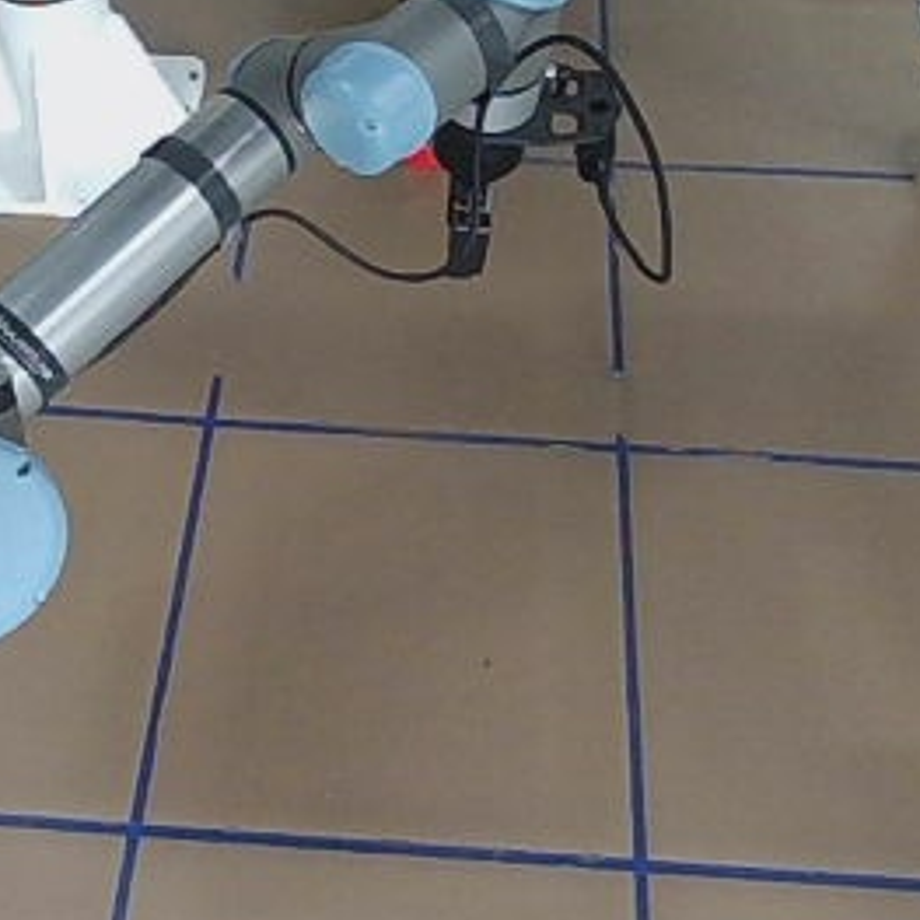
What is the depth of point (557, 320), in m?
1.335
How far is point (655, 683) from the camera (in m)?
1.099
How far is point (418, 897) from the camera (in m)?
0.996
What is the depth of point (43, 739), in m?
1.067
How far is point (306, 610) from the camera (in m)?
1.139
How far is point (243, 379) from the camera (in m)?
1.294
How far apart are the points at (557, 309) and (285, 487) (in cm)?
35.7
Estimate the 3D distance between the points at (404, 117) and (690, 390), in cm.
60.0
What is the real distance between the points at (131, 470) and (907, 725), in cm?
72.9
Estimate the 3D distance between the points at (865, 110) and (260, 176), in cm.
94.6
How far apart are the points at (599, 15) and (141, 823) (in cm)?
114.7
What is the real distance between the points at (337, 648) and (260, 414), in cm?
26.8
